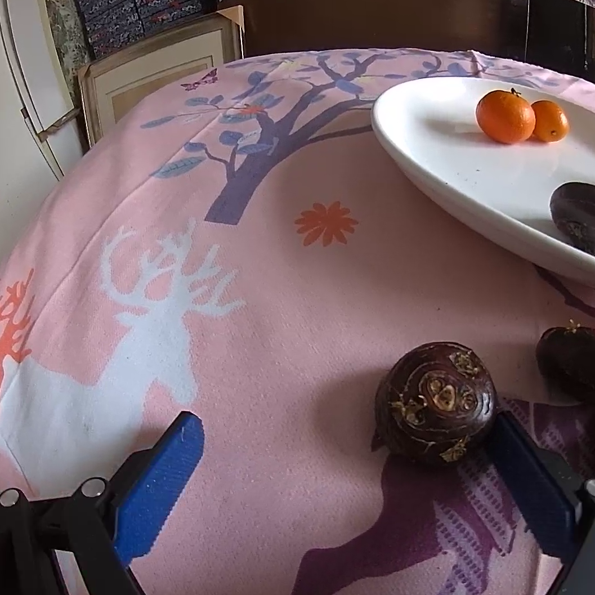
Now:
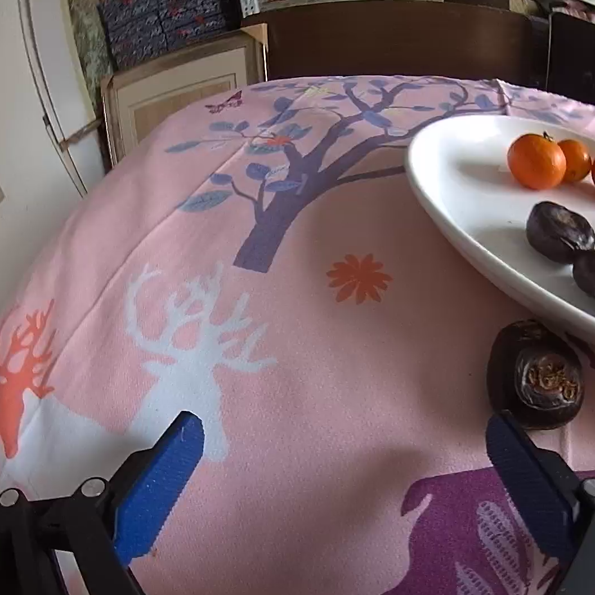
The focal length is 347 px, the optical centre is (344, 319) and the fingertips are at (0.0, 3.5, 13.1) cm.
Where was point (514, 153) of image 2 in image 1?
[481, 108]
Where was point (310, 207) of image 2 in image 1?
[281, 165]
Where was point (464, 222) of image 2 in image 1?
[431, 167]
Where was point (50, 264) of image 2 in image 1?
[30, 237]
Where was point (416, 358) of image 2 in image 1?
[385, 295]
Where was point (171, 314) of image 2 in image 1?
[145, 269]
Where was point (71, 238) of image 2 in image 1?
[50, 212]
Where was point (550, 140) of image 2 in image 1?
[518, 96]
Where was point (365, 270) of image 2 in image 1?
[332, 216]
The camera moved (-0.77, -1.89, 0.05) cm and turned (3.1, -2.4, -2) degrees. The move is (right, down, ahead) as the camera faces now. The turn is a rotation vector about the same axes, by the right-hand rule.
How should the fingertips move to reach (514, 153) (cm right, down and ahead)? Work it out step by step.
In image 1: (481, 108)
Lens distortion: too large to triangulate
Estimated depth ≈ 20.4 cm
Right of the camera ≈ 12.0 cm
Down from the camera ≈ -11.7 cm
Offset = (right, down, depth) − fingertips = (12.0, -11.7, 20.4) − (0.0, 3.5, 13.1) = (12.0, -15.2, 7.3) cm
Between the fingers? no
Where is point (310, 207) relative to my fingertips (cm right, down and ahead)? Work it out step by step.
In image 1: (281, 165)
Lens distortion: too large to triangulate
Estimated depth ≈ 21.9 cm
Right of the camera ≈ -2.2 cm
Down from the camera ≈ -7.3 cm
Offset = (right, down, depth) − fingertips = (-2.2, -7.3, 21.9) − (0.0, 3.5, 13.1) = (-2.2, -10.8, 8.8) cm
Between the fingers? no
